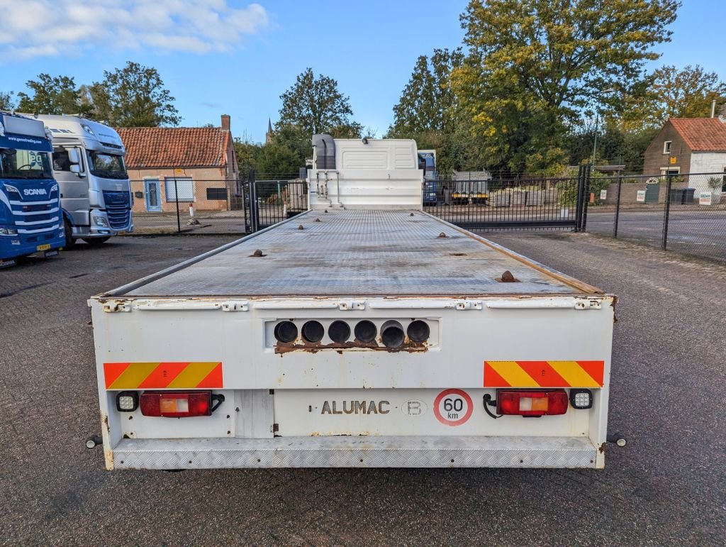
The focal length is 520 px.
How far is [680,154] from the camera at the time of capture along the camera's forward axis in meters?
45.3

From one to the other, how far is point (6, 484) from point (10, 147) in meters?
10.6

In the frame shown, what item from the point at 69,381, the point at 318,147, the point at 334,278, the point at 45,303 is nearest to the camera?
the point at 334,278

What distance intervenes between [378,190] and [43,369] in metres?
7.40

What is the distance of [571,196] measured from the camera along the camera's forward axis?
1969 centimetres

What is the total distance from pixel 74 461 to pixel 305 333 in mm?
2117

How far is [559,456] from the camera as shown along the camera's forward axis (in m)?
2.49

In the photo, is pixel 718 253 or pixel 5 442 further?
pixel 718 253

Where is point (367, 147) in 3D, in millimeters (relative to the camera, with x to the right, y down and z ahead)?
(100, -2728, 11336)

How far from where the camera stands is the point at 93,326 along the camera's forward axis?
2371 millimetres

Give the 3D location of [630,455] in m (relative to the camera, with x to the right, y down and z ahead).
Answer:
(1.75, 1.19, 3.41)

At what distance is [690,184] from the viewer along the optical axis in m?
38.4

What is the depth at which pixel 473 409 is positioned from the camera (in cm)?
253

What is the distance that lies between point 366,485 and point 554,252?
37.9 ft

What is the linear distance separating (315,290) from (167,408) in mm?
901

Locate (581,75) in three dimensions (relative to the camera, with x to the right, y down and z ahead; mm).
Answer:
(14958, -13528, 35656)

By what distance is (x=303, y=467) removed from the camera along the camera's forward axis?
247 cm

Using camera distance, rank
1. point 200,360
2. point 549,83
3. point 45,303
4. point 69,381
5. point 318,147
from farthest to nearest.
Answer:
point 549,83 → point 318,147 → point 45,303 → point 69,381 → point 200,360

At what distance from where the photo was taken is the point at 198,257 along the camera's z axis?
4031 millimetres

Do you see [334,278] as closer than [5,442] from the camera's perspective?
Yes

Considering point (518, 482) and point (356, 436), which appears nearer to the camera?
point (356, 436)

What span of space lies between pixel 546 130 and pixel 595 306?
38549mm

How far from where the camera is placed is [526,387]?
2439mm
